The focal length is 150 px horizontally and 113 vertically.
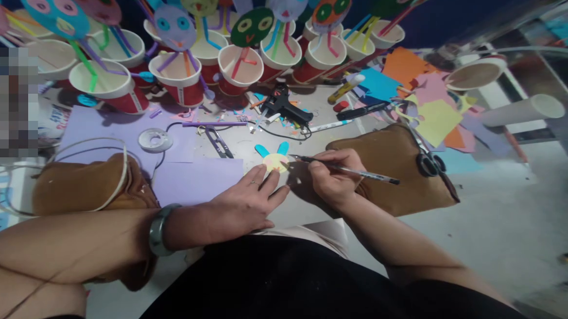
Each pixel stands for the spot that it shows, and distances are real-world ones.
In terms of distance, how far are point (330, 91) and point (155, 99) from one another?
1.214 ft

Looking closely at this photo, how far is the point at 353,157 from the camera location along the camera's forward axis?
0.745 feet

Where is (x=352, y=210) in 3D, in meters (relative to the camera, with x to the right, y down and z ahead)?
(0.097, 0.101, 0.269)

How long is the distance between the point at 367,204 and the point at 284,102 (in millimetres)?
267

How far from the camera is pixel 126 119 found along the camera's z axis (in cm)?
21.2

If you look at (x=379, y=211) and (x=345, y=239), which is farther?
(x=345, y=239)

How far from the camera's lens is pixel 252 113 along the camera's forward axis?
0.301 meters

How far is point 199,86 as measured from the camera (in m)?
0.218

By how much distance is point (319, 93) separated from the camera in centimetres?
37.1

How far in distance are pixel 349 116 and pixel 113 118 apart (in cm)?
45.1

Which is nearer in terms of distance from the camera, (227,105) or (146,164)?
(146,164)

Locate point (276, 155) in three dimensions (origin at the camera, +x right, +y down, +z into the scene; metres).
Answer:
(-0.015, -0.011, 0.300)

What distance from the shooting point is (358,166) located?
23.0 centimetres

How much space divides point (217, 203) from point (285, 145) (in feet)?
0.600

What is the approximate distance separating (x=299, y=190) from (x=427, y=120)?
1.165 feet

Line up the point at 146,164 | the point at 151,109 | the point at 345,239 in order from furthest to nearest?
the point at 345,239
the point at 151,109
the point at 146,164

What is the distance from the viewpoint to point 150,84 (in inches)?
8.93

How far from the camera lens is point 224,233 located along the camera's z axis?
0.542 ft

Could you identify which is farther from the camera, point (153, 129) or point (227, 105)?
point (227, 105)

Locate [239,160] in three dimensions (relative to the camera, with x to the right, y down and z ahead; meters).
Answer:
(-0.080, 0.002, 0.271)

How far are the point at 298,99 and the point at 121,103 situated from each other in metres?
0.344

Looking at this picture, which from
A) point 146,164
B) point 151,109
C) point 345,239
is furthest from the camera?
point 345,239

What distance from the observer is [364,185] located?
0.337 meters
